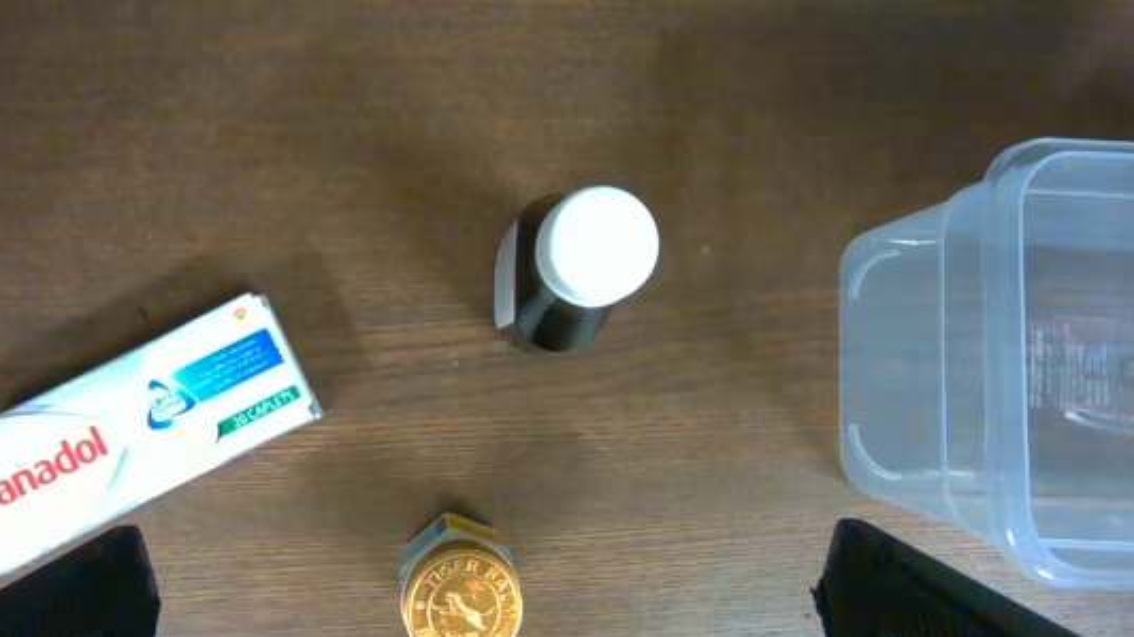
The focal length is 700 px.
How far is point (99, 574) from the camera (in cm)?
8.3
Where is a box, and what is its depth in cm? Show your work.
Pixel: (205, 393)
Edge pixels: (96, 371), (157, 495)
Apparent size = sqrt((157 - 96)^2 + (495 - 371)^2) = 138 px
Actual size: about 4.8 cm
Distance from the camera = focal length * actual size / apparent size = 700 * 4.8 / 138 = 24.3 cm
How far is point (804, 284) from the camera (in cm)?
30.3
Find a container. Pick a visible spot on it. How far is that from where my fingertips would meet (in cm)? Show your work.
Where the fingertips would meet: pixel (487, 562), depth: about 9.5 cm
Container: pixel (1007, 367), depth: about 20.7 cm
Ahead = object depth - fingertip depth = 20.7 - 9.5 = 11.2 cm
Right of the fingertips: about 15.6 cm
Down from the fingertips: about -1.8 cm
Total distance = sqrt(ahead^2 + right^2 + down^2) = sqrt(11.2^2 + 15.6^2 + (-1.8)^2) = 19.3 cm
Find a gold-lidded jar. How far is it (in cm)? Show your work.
Pixel: (461, 584)
Edge pixels: (401, 591), (521, 591)
Apparent size = 521 - 401 = 120 px
Actual size: about 3.9 cm
Distance from the camera = focal length * actual size / apparent size = 700 * 3.9 / 120 = 22.8 cm
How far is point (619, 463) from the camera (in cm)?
28.7
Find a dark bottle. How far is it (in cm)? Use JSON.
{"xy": [580, 243], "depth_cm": 17.9}
